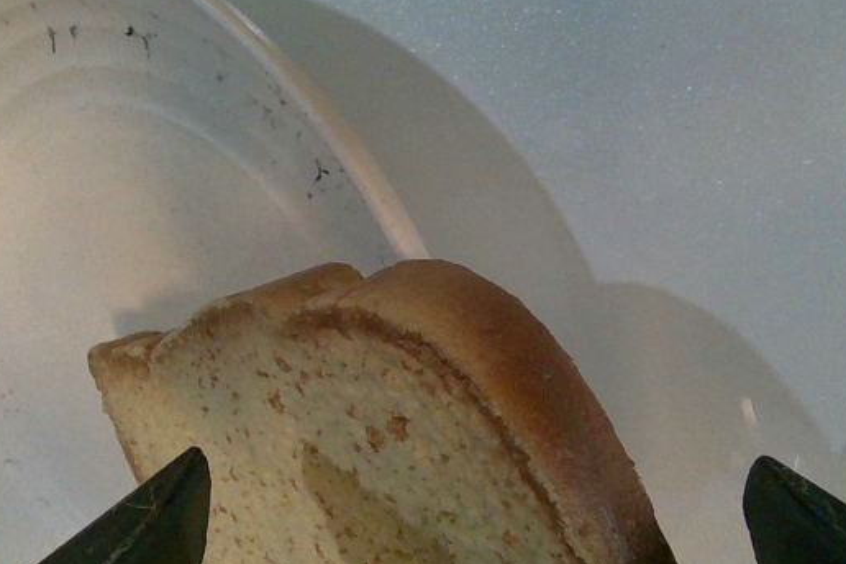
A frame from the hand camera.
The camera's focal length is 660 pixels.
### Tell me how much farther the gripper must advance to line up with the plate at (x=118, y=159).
0.093 meters.

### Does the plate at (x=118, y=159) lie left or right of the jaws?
Left.

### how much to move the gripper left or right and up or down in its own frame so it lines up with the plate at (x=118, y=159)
0.088 meters to the left and 0.023 meters up.

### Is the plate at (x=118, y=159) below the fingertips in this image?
No.

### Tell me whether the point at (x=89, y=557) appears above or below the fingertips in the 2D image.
Below.

